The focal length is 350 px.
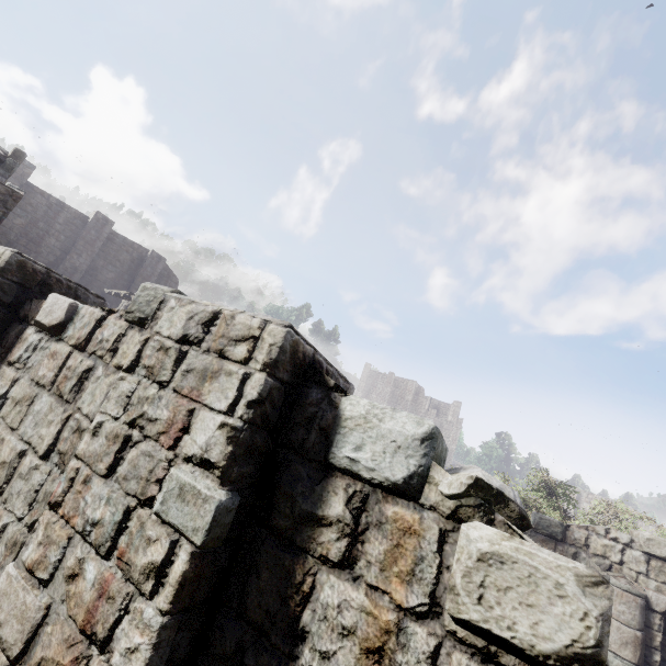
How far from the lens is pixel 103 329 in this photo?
142 inches

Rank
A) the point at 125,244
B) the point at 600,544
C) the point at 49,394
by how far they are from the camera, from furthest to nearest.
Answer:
1. the point at 125,244
2. the point at 600,544
3. the point at 49,394

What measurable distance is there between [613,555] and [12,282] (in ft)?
42.1

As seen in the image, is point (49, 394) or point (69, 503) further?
point (49, 394)

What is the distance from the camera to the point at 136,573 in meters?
1.94

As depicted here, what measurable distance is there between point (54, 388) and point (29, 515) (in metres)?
1.15

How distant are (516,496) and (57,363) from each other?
429 centimetres

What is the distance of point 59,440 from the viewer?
3.17m

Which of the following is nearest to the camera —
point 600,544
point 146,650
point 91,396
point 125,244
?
point 146,650

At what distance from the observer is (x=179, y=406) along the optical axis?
2.31m

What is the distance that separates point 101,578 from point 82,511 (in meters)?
0.45

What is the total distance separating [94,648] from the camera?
1.85 metres

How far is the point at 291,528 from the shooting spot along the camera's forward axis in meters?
2.13

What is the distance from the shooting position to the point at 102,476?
230 centimetres

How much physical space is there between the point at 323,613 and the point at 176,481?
1.09 metres

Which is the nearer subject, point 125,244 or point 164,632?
point 164,632

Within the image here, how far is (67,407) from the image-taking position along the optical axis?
3321mm

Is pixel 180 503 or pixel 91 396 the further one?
pixel 91 396

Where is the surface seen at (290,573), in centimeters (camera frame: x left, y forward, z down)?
(25, 203, 139)

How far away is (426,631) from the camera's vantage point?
171 centimetres

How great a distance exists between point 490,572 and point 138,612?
5.92 ft

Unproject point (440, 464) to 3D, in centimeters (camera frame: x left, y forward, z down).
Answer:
(-72, 236, 88)

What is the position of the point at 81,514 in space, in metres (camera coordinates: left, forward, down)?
(1.60, 2.24, 1.15)
